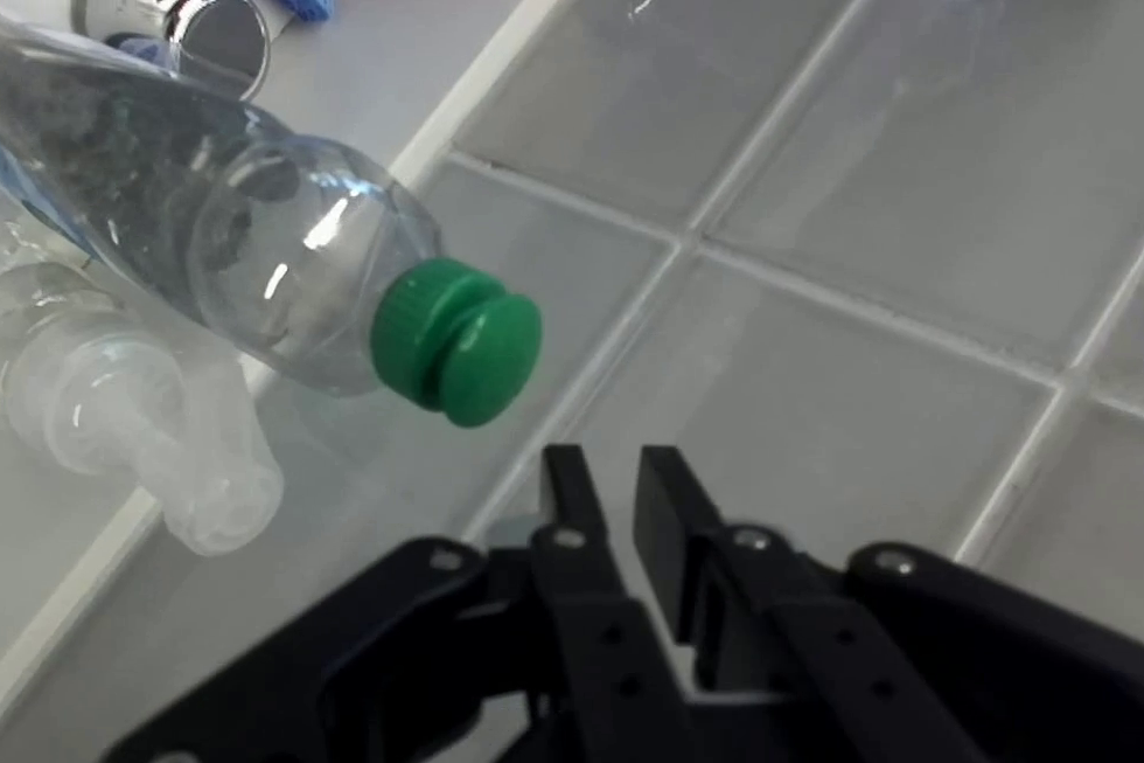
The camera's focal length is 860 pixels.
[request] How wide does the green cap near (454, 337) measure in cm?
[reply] 3.3
